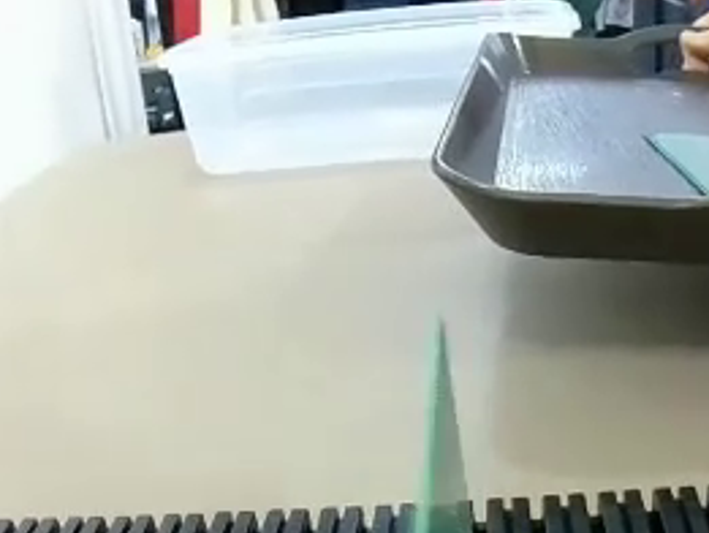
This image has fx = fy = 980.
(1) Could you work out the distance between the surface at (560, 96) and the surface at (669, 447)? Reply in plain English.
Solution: A string stretched from the surface at (560, 96) to the surface at (669, 447) would measure 30.4 cm.
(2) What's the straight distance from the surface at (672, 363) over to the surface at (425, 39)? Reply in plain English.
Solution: The estimated distance from the surface at (425, 39) to the surface at (672, 363) is 39.5 cm.
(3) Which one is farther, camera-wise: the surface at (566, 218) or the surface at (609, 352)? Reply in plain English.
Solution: Out of the surface at (566, 218) and the surface at (609, 352), the one further from the camera is the surface at (609, 352).
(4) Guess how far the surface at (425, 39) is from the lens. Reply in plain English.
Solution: The z-distance from the camera to the surface at (425, 39) is 71.1 cm.
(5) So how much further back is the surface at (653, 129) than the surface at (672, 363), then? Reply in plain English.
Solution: The surface at (653, 129) is farther from the camera than the surface at (672, 363) by 12.3 cm.
